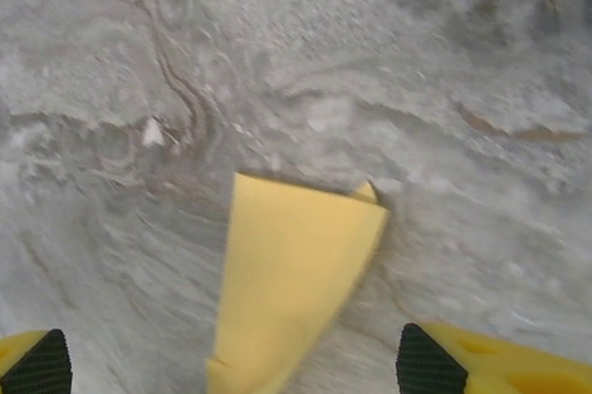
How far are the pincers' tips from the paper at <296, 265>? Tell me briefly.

That's about 13.4 centimeters.

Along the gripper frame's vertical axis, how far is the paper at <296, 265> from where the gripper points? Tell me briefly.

The gripper should go 6.5 centimeters down.

